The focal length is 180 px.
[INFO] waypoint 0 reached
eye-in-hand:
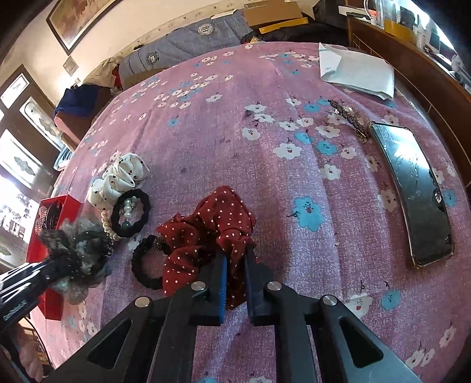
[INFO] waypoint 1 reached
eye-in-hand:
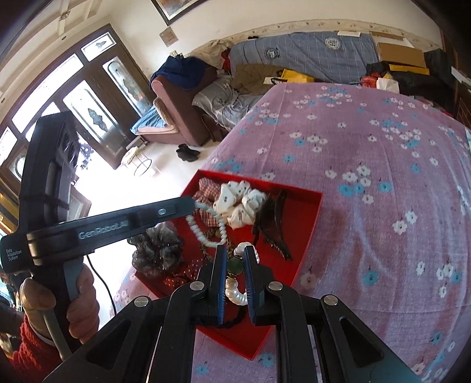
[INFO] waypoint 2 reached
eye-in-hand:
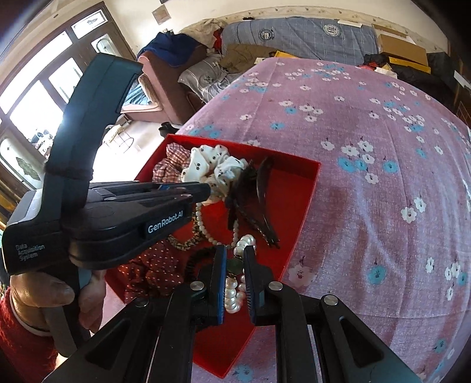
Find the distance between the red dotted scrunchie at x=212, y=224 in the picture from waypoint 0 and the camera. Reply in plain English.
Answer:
The depth is 12.9 cm.
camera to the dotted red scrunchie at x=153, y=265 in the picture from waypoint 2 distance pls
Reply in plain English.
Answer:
The dotted red scrunchie at x=153, y=265 in the picture from waypoint 2 sits about 17.5 cm away.
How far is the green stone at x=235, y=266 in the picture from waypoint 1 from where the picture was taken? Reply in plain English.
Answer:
The depth is 11.9 cm.
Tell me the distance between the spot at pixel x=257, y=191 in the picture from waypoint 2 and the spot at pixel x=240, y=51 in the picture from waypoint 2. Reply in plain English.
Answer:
Best guess: 169.5 cm.
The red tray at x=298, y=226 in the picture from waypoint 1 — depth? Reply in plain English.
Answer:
Maybe 25.1 cm.
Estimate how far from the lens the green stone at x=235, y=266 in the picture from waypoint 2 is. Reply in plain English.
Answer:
The camera is 12.0 cm from the green stone at x=235, y=266 in the picture from waypoint 2.
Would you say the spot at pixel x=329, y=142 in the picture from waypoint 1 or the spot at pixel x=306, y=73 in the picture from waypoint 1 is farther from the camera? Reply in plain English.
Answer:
Farther: the spot at pixel x=306, y=73 in the picture from waypoint 1
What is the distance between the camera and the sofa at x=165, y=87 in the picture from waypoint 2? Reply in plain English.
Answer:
134.1 cm from the camera.
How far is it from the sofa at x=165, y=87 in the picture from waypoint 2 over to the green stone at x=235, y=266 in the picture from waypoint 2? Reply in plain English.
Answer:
~176.2 cm
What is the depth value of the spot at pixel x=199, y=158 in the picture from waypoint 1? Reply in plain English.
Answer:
Depth: 184.2 cm.
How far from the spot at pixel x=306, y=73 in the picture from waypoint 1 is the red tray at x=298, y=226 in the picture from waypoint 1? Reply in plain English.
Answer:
Close to 149.0 cm.
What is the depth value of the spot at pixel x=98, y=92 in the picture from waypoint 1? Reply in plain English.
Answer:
Close to 208.2 cm.
